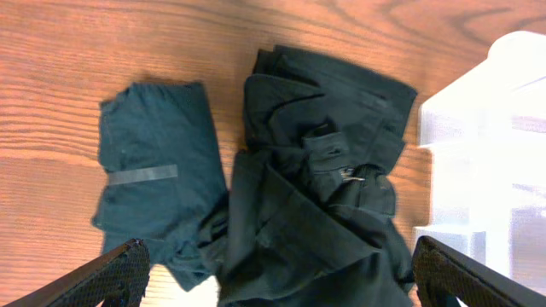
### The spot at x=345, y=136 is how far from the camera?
309 mm

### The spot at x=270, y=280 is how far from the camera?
254 mm

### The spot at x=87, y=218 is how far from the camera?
308 mm

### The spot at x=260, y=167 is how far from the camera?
277 mm

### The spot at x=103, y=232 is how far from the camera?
291 mm

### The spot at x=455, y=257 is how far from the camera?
75 mm

